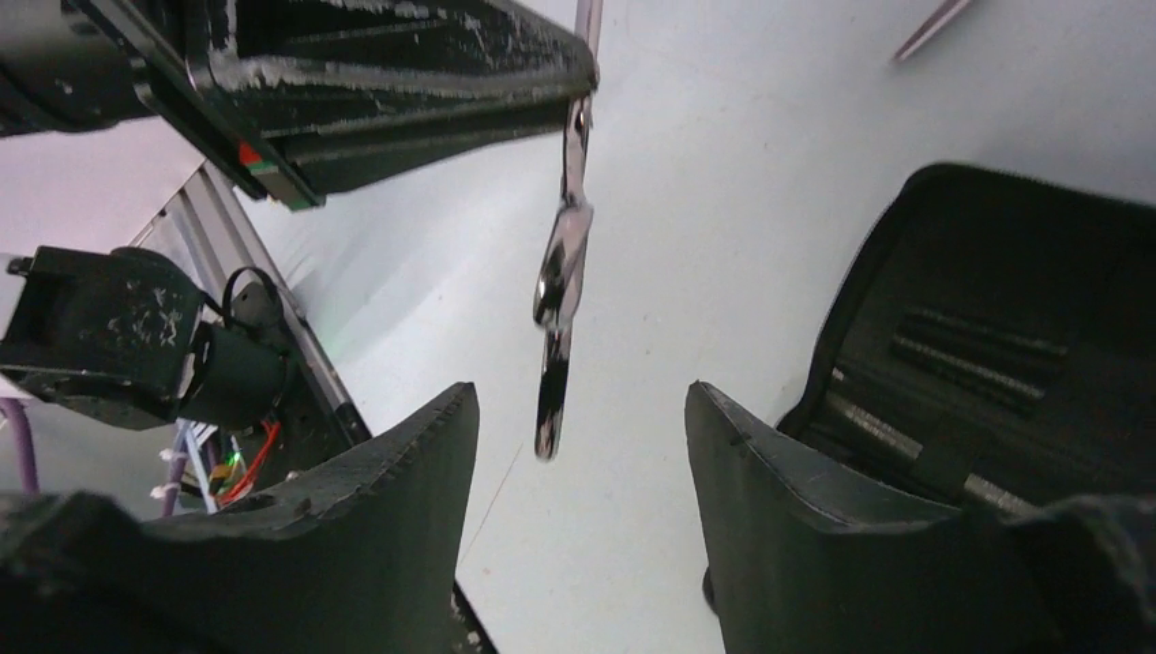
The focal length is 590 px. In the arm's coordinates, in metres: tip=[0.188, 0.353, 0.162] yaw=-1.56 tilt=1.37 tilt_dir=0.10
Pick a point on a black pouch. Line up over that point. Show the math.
Black pouch: at (982, 329)
Spot straight below the gripper: (718, 495)
Offset right in the picture ≈ 0.115 m
Offset up in the picture ≈ 0.049 m
Picture right, in the arm's axes = (cos(yaw), sin(yaw)) = (cos(-1.56), sin(-1.56)) = (0.011, -1.000)
Picture up, in the arm's axes = (-sin(yaw), cos(yaw)) = (1.000, 0.011)
Move = offset right × picture right + offset up × picture up = 0.115 × (0.011, -1.000) + 0.049 × (1.000, 0.011) = (0.050, -0.114) m
Target = tip + move = (0.188, 0.353) + (0.050, -0.114) = (0.238, 0.239) m
Distance to move = √(0.050² + (-0.114)²) = 0.124 m
Lined up already (within 0.02 m)? 0.124 ≥ 0.02, so no
